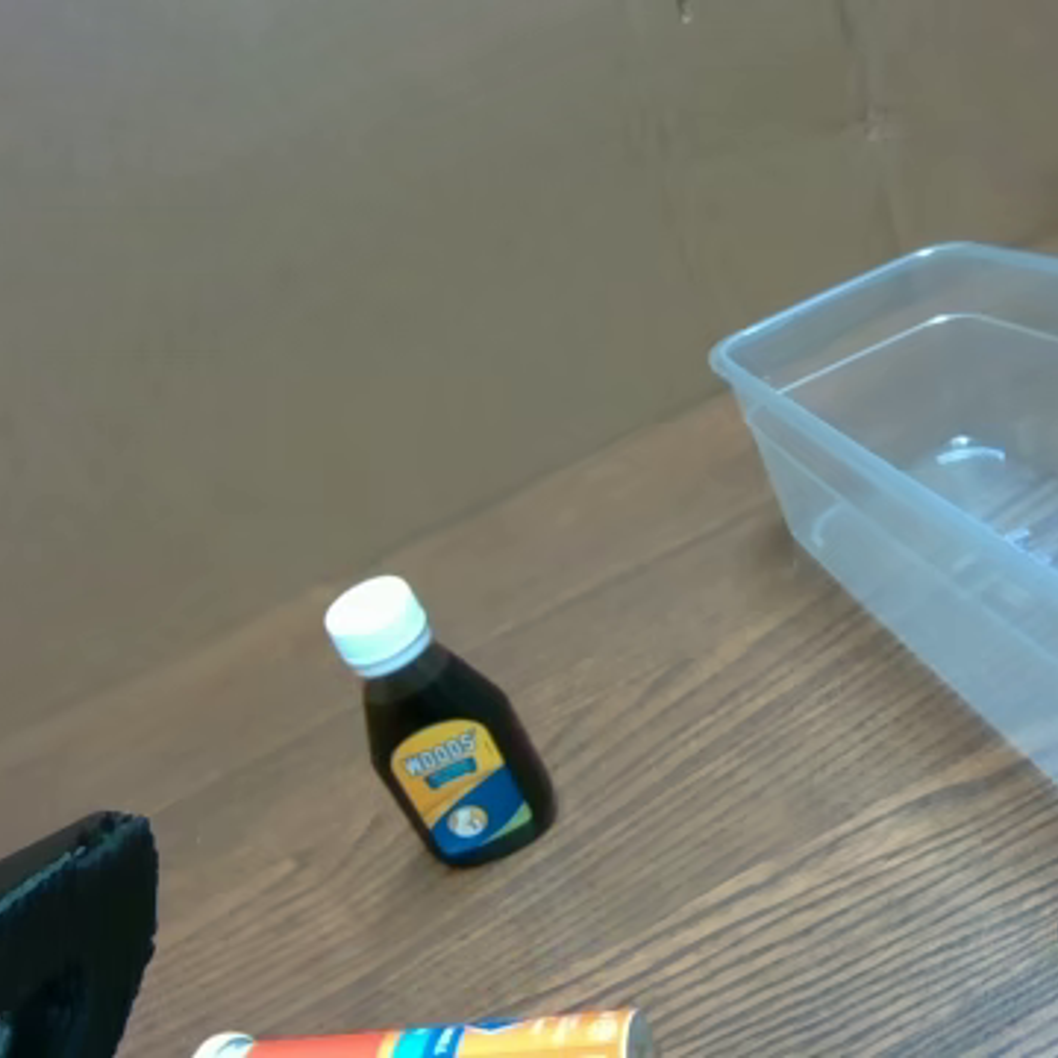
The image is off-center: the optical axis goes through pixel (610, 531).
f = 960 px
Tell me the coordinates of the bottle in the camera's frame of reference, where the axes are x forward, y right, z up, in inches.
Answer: (12.8, -2.0, -3.1)
